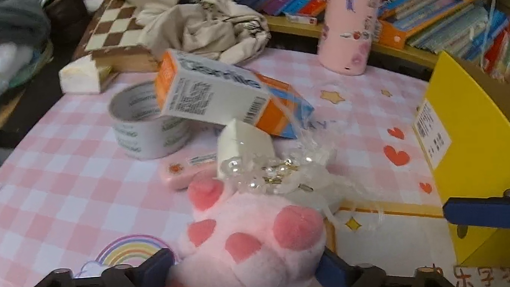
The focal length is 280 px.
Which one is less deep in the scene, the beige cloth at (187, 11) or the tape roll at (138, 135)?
tape roll
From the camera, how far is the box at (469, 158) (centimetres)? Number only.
19.8
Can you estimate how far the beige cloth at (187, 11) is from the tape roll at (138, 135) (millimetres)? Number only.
228
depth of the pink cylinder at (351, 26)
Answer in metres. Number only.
0.348
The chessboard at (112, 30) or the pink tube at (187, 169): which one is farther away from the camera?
chessboard
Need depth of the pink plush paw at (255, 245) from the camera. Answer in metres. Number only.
0.118
